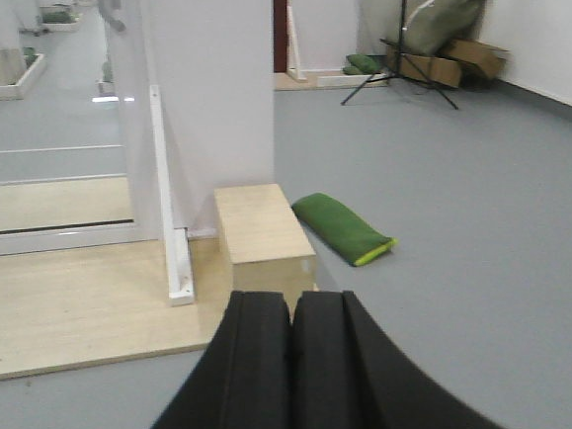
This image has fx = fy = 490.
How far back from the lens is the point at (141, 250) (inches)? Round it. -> I'd estimate 68 in.
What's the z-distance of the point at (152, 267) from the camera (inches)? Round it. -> Roughly 65 in.
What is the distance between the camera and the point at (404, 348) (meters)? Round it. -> Roughly 1.44 m.
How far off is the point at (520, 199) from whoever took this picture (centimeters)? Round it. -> Roughly 232 cm from the viewpoint.
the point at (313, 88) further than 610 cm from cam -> no
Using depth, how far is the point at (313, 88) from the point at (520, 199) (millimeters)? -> Estimated: 2233 mm.
